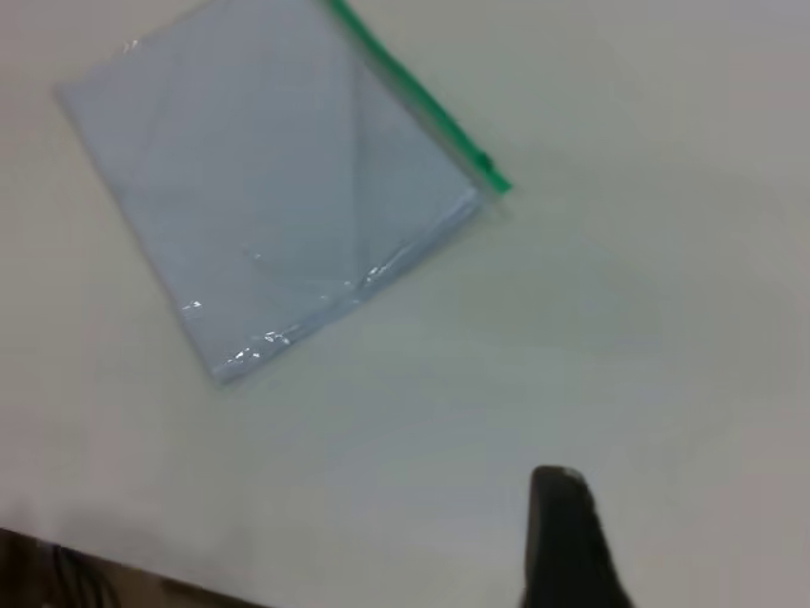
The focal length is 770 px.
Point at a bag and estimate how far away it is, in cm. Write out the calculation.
Position in the image: (277, 190)
Endpoints: (137, 240), (408, 73)
Apparent size = sqrt((408 - 137)**2 + (240 - 73)**2) = 318 px
Physical size ~ 23.7 cm
Distance from the camera = focal length * physical size / apparent size = 770 * 23.7 / 318 = 57.4 cm
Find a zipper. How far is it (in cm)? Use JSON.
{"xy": [411, 95], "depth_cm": 58.0}
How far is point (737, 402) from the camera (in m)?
0.459
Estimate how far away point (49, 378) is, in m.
0.530
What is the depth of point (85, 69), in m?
0.643
